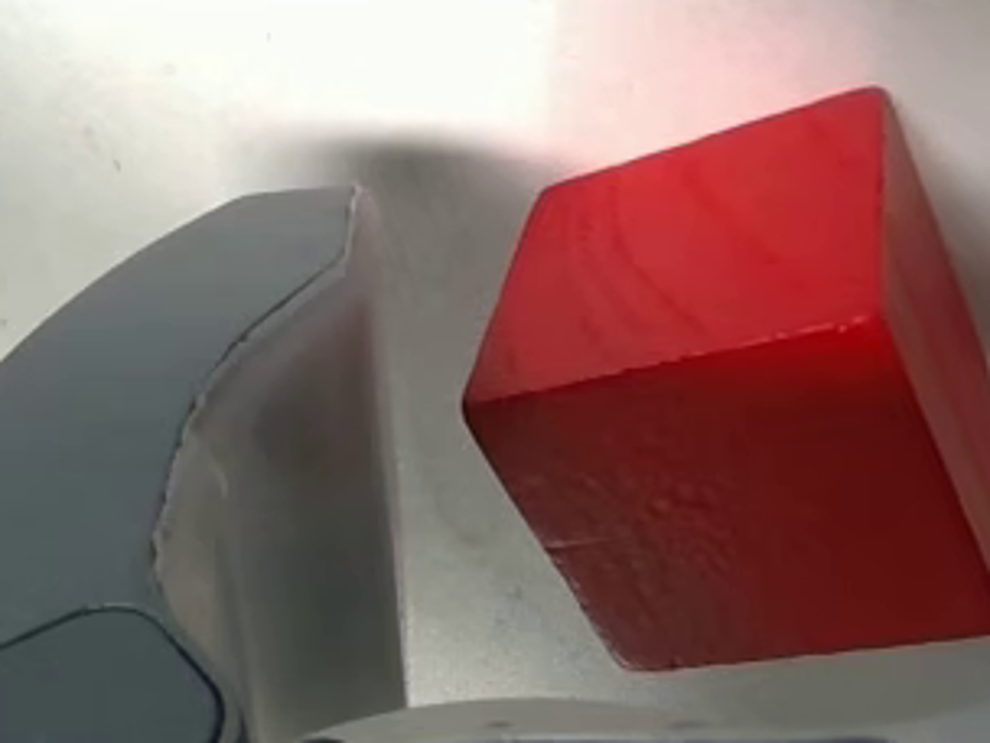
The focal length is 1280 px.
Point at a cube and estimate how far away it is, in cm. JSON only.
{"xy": [750, 389], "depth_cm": 10.7}
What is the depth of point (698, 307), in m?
0.112
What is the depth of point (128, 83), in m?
0.160
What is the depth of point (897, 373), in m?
0.102
